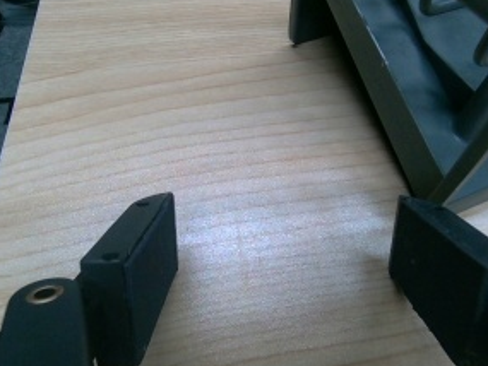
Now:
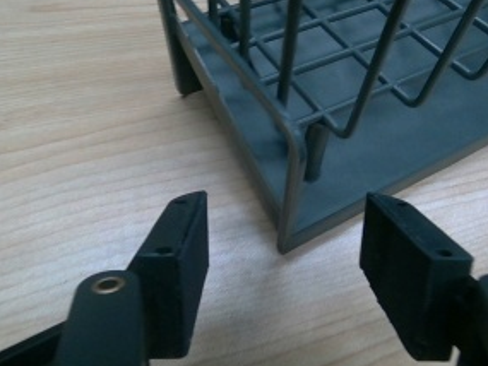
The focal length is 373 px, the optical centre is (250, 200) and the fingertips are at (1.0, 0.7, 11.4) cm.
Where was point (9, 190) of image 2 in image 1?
[105, 131]
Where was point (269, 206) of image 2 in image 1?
[410, 169]
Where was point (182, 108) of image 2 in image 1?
[294, 58]
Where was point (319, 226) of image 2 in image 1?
[478, 195]
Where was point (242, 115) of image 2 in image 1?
[394, 54]
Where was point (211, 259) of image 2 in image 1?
[338, 227]
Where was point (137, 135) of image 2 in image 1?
[245, 84]
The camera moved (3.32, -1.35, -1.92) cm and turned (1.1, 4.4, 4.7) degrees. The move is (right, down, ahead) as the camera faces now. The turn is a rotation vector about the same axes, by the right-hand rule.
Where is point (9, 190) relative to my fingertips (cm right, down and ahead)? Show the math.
Same point in image 1: (105, 131)
Lens distortion: small
Corrected for the turn = (105, 131) rotated by (-1.1, -4.4, -4.7) degrees = (66, 150)
Shift in x = 66 − 9 = 57 px
Pixels from centre = 66 − 250 = -184 px
Depth = (focal length × move right − pixels from centre × move ahead) / shift = (373 × 3.32 − (-184) × (-1.92)) / 57 = (1238.36 − 353.28) / 57 = 885.08 / 57 = 15.5 cm
Right of the camera = (x − centre x) × depth / focal length = (9 − 250) × 15.5 / 373 = -10.0 cm
Down from the camera = (y − centre y) × depth / focal length = (190 − 200) × 15.5 / 373 = -0.4 cm
Offset = (right, down, depth) − fingertips = (-10.0, -0.4, 15.5) − (1.0, 0.7, 11.4) = (-11.0, -1.1, 4.1) cm
Between the fingers? no
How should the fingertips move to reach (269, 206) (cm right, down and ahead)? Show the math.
Same point in image 1: (410, 169)
Lens distortion: small
Corrected for the turn = (410, 169) rotated by (-1.1, -4.4, -4.7) degrees = (374, 166)
Shift in x = 374 − 269 = 105 px
Pixels from centre = 374 − 250 = 124 px
Depth = (focal length × move right − pixels from centre × move ahead) / shift = (373 × 3.32 − 124 × (-1.92)) / 105 = (1238.36 − (-238.08)) / 105 = 1476.44 / 105 = 14.1 cm
Right of the camera = (x − centre x) × depth / focal length = (269 − 250) × 14.1 / 373 = 0.7 cm
Down from the camera = (y − centre y) × depth / focal length = (206 − 200) × 14.1 / 373 = 0.2 cm
Offset = (right, down, depth) − fingertips = (0.7, 0.2, 14.1) − (1.0, 0.7, 11.4) = (-0.3, -0.5, 2.7) cm
Between the fingers? no
